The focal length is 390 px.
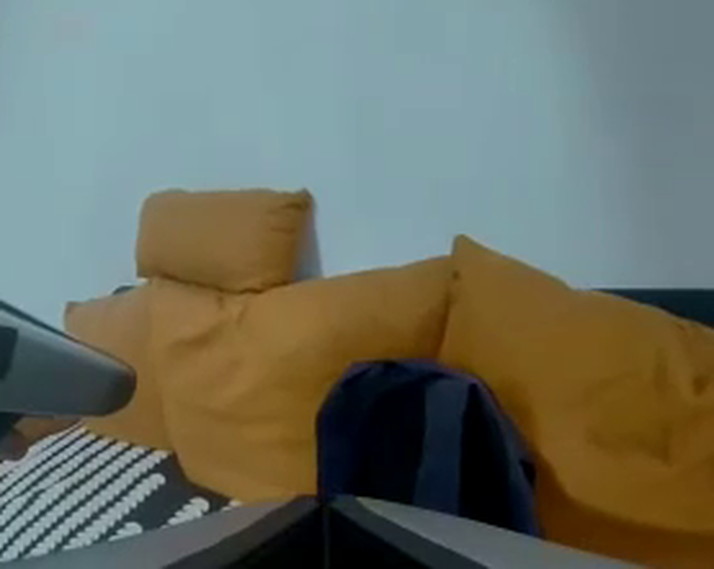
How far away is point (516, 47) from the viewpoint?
41.9cm

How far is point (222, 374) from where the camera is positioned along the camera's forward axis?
53.5 cm

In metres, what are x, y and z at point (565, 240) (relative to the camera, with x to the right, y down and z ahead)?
(0.266, -0.057, 0.467)

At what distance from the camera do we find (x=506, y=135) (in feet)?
1.519

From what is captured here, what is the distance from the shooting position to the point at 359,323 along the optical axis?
0.437 meters

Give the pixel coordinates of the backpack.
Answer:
(421, 444)

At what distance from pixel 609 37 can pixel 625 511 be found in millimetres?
478

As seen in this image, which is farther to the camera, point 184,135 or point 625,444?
point 184,135

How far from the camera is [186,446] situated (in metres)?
0.635

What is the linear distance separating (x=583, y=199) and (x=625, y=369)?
23.9 centimetres

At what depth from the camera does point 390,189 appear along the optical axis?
562 millimetres

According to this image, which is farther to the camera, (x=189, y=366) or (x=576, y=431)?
(x=189, y=366)

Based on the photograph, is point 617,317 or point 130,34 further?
point 130,34

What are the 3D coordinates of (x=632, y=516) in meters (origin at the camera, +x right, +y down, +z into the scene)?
(0.224, 0.181, 0.247)

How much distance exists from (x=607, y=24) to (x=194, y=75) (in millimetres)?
672

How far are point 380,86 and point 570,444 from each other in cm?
49.2

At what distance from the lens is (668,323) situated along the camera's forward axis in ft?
1.008

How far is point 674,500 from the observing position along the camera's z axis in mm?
240
